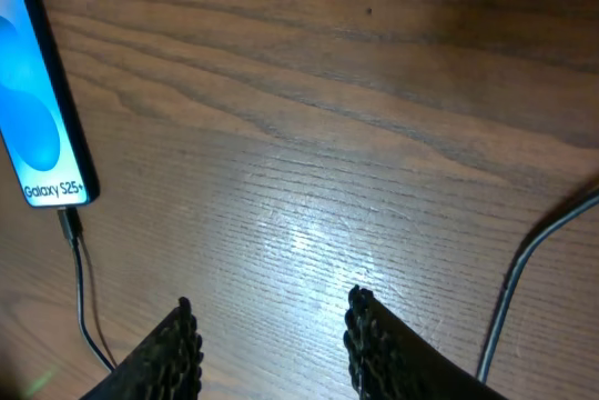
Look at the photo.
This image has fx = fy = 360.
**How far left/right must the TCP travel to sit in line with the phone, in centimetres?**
16.5 to the left

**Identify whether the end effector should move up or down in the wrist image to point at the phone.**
up

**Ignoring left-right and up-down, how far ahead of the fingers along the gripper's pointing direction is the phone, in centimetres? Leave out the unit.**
18.1

